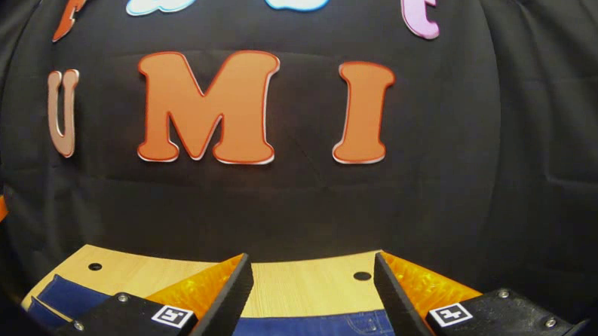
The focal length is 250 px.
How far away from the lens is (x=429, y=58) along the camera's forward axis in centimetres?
62.1

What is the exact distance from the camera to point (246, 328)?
15.74 inches

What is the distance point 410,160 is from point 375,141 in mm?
159

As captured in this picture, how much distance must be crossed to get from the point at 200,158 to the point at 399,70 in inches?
24.28

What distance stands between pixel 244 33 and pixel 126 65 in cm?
32.4

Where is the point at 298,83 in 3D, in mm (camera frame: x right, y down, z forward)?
(-3, -236, 564)

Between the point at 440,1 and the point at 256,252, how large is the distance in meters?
1.166

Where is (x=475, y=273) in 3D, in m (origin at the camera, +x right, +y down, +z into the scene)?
(0.677, 0.492, 0.679)

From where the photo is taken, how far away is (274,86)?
0.553 metres

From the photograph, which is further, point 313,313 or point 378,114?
point 378,114

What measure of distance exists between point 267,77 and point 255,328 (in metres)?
0.650

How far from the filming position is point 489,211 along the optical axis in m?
0.659

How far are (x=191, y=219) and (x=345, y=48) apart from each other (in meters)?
0.681

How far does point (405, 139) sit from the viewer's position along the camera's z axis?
26.90 inches

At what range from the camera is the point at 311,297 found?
54.5 cm

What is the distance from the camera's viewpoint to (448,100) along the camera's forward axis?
671mm

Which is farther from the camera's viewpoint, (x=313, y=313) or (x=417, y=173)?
(x=417, y=173)

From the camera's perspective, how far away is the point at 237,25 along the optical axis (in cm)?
48.8

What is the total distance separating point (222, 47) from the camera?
1.629 feet

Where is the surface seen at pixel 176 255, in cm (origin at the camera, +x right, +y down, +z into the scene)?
(-38.9, 31.9, 65.5)
